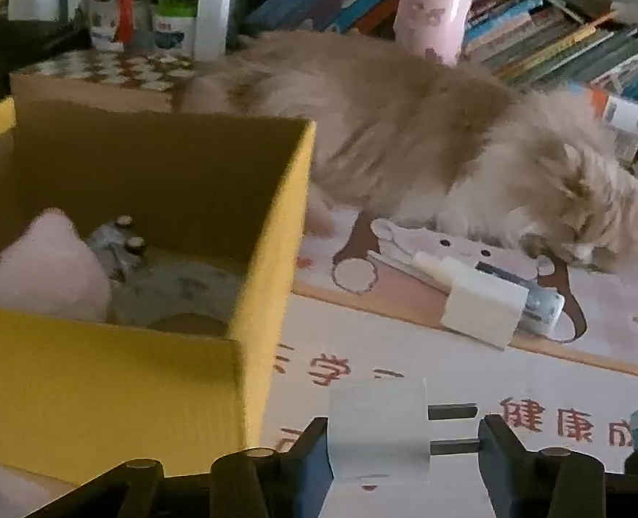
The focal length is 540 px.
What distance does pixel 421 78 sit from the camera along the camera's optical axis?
53.3cm

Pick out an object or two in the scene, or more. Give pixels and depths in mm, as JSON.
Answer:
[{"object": "plug adapter", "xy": [379, 431], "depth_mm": 128}, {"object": "part-filled yellow box", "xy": [47, 377], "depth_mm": 188}, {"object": "cat", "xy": [447, 144], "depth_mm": 501}, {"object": "cup", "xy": [434, 17], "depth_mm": 603}]

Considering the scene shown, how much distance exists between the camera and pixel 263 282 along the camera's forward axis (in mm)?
220

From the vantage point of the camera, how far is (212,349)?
0.17 m

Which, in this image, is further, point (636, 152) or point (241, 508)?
point (636, 152)

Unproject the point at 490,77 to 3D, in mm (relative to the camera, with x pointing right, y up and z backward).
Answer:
(181, 201, -547)

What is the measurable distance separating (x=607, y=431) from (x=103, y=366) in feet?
0.97

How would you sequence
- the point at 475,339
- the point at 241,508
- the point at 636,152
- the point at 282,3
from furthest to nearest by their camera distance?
the point at 282,3 → the point at 636,152 → the point at 475,339 → the point at 241,508

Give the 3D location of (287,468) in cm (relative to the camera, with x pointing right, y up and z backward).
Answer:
(-0.7, -4.2, -10.4)

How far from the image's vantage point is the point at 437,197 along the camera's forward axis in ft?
1.61

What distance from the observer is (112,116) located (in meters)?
0.35

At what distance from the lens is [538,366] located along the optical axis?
34.6cm

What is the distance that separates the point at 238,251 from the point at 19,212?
0.623ft

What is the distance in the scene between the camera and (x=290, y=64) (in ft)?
1.68

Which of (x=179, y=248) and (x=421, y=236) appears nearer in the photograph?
(x=179, y=248)

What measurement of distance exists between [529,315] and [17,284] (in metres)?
0.33

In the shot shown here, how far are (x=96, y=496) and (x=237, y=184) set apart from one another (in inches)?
11.71

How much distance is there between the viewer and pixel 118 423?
0.20 metres
